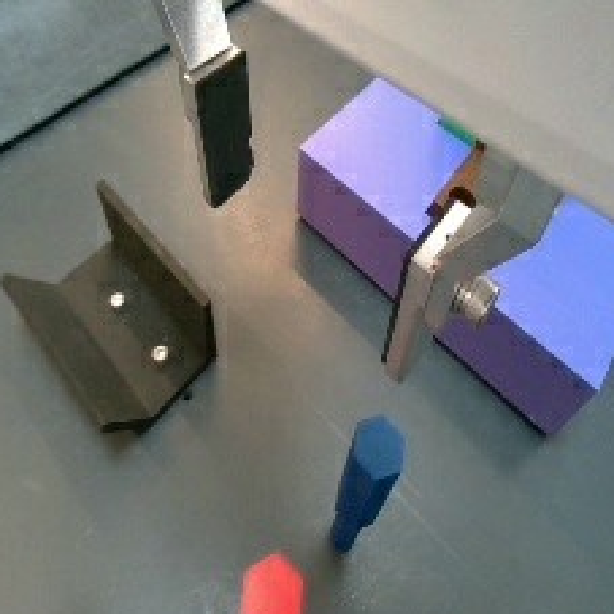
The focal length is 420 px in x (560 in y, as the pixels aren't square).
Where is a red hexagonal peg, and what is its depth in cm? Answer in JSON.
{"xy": [274, 593], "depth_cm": 14.7}
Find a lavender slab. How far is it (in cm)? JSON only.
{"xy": [369, 177], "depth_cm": 30.8}
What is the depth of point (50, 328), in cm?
27.0
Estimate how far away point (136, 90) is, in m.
0.434
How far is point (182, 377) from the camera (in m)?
0.288
